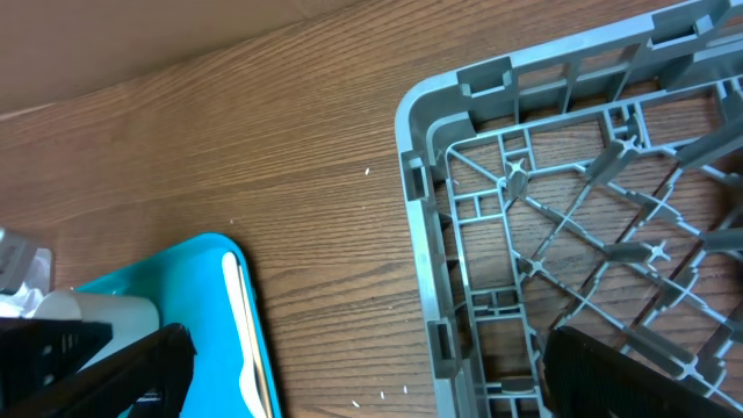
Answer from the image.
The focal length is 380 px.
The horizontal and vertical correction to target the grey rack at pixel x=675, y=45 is 0.156 m to the right and 0.067 m up.
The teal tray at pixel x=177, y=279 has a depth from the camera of 0.398 m.
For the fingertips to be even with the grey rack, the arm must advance 0.137 m.
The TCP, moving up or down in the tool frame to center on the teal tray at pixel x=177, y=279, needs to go 0.164 m down.
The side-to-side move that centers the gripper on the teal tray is 0.205 m to the left.
